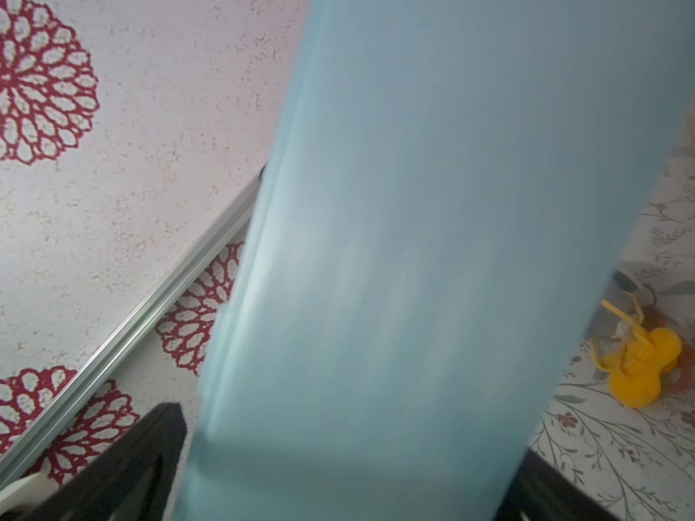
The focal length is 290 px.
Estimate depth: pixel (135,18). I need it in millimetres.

323 millimetres.

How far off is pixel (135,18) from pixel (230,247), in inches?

11.2 inches.

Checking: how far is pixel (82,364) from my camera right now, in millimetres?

355 millimetres.

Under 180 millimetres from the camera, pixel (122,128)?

No.

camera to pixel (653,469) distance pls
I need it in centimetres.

29.2 centimetres.

